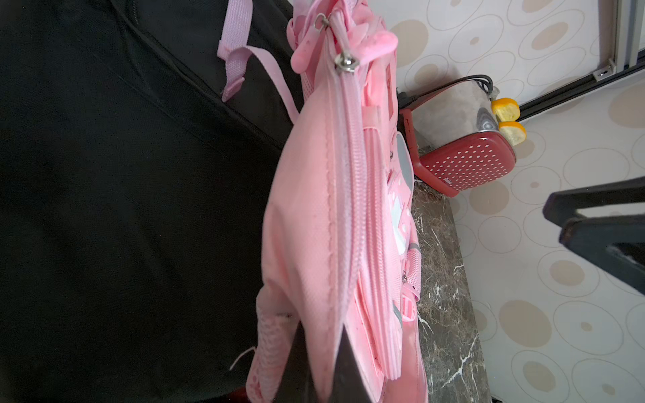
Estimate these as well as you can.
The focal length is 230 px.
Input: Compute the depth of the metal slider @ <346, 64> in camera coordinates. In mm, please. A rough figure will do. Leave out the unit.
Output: 93
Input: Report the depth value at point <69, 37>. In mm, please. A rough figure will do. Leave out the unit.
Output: 135
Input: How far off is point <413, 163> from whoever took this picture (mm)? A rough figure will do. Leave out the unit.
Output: 554
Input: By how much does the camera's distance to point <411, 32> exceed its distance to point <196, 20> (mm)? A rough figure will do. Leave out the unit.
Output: 286
